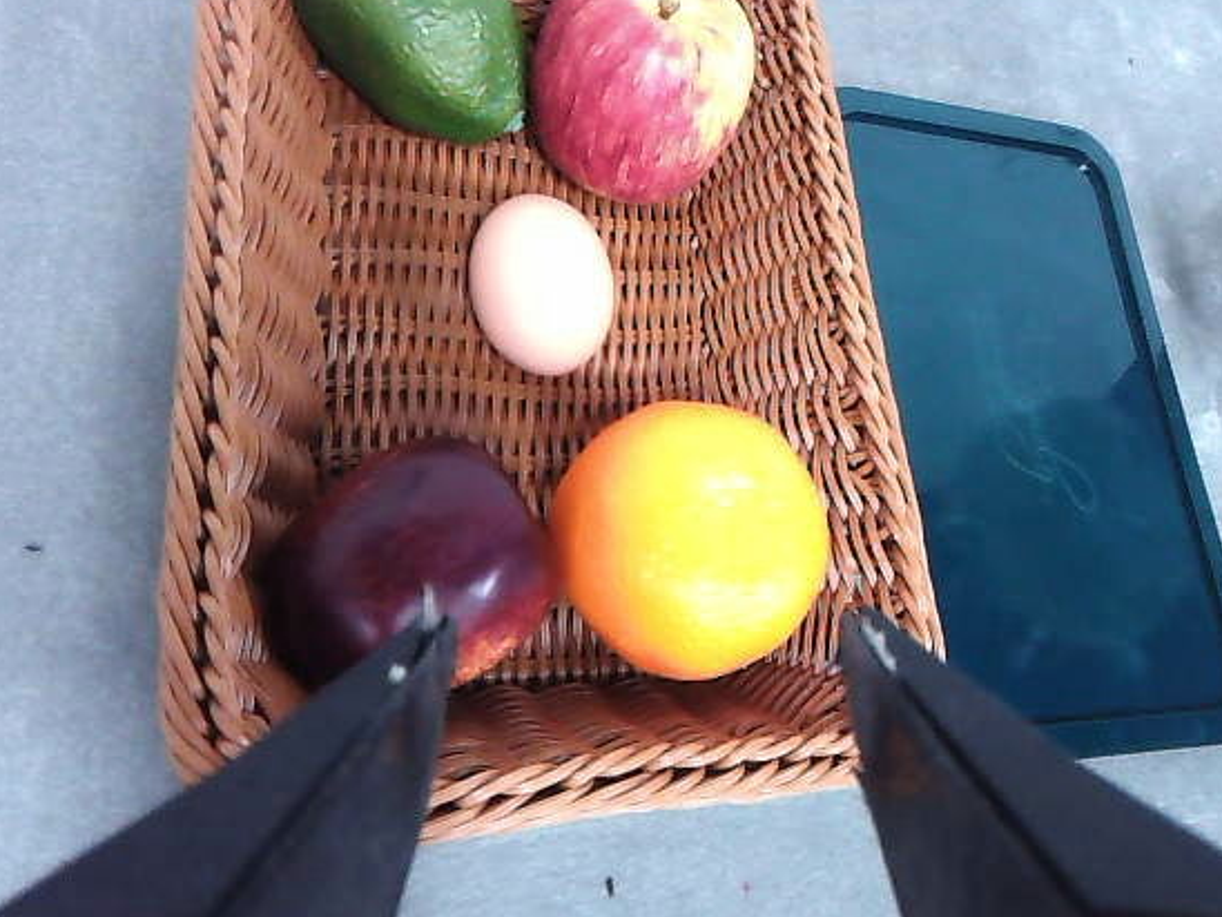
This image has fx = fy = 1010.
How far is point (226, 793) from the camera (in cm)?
8.5
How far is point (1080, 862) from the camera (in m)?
0.07
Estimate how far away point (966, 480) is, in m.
0.39
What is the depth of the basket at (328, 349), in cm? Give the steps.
Real size: about 19.6 cm
Edges: (179, 351), (881, 351)
Size in pixels = 881 - 179 = 702 px
Depth = focal length * real size / size in pixels = 1010 * 19.6 / 702 = 28.2 cm
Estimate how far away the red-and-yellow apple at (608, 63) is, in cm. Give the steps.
Real size: about 6.8 cm
Edges: (540, 29), (735, 127)
Size in pixels = sqrt((735 - 540)^2 + (127 - 29)^2) = 218 px
Depth = focal length * real size / size in pixels = 1010 * 6.8 / 218 = 31.5 cm
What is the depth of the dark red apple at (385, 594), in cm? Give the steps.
Real size: about 6.9 cm
Edges: (288, 668), (518, 496)
Size in pixels = sqrt((518 - 288)^2 + (668 - 496)^2) = 287 px
Depth = focal length * real size / size in pixels = 1010 * 6.9 / 287 = 24.3 cm
